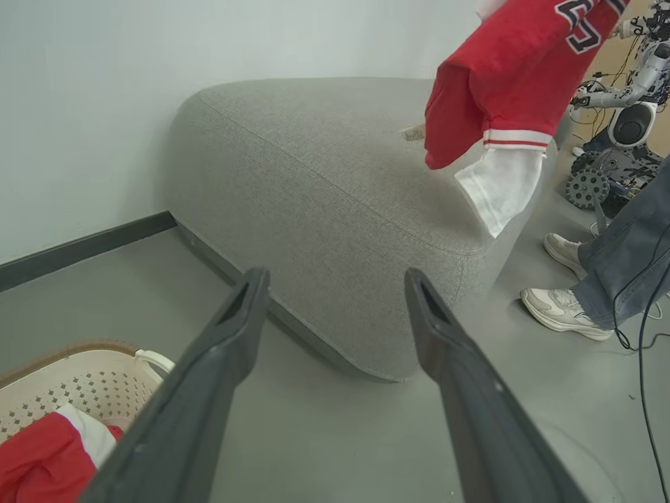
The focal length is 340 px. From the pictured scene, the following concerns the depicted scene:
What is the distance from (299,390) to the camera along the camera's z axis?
0.545 m

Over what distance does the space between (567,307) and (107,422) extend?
987 millimetres

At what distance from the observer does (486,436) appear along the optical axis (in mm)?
61

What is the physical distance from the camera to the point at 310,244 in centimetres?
44.3

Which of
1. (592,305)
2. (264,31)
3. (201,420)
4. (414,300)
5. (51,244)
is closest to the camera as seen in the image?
(201,420)

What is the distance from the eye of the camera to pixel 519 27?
1.021 feet

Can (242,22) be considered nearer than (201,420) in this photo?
No

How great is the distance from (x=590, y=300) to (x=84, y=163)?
1106 millimetres

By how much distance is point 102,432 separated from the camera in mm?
371

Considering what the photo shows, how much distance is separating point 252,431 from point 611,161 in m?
2.133

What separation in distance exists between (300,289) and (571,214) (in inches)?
64.84

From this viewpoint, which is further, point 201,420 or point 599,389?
point 599,389

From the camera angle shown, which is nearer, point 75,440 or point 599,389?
point 75,440

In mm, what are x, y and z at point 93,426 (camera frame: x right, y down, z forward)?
(-280, 203, 366)

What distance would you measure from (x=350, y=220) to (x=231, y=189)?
0.191 meters

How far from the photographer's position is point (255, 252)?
50.4 centimetres

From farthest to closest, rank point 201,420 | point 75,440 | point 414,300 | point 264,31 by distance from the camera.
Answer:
point 264,31, point 75,440, point 414,300, point 201,420

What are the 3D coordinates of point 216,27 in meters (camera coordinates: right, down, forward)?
(-0.197, -0.375, 0.563)

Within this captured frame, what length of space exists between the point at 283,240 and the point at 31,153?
1.224 feet

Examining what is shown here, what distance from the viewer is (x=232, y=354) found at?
0.245 feet

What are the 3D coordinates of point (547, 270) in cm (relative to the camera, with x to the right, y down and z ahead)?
(70.6, 6.1, 110.1)

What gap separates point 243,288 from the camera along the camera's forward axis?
0.294 ft

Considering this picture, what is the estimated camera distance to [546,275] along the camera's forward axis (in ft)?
3.514
